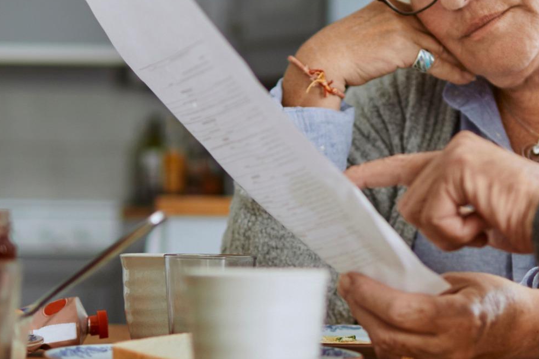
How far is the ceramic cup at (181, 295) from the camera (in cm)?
100.0
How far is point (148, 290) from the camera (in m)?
1.06
